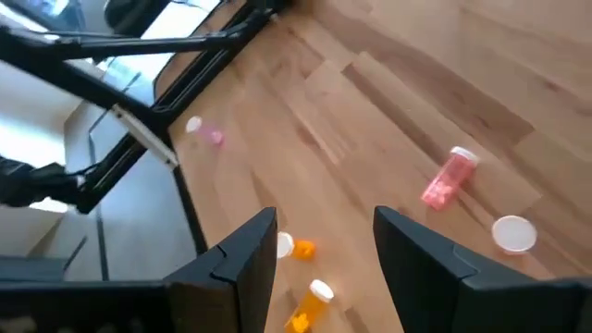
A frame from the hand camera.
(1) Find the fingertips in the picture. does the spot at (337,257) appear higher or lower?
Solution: lower
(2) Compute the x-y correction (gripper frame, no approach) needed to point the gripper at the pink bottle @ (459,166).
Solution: right 144 mm, down 48 mm
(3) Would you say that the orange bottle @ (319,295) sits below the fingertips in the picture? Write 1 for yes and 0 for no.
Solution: 1
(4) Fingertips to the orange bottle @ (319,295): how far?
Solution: ~247 mm
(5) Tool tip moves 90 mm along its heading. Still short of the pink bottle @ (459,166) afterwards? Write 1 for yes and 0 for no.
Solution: 1
